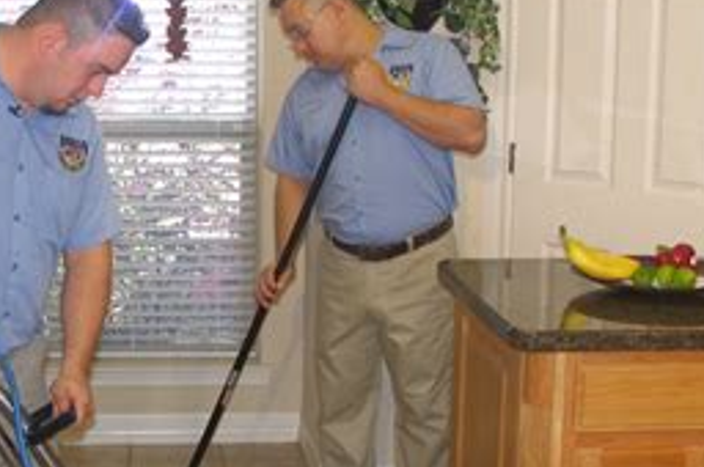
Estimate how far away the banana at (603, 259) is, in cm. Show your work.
Endpoints: (559, 231), (640, 268)
True size ≈ 19.0 cm
Size in pixels = √((640 − 559)² + (268 − 231)²) = 89 px
Focal length ≈ 1440 px
Depth = focal length × true size ÷ size in pixels = 1440 × 19.0 ÷ 89 = 307.4 cm
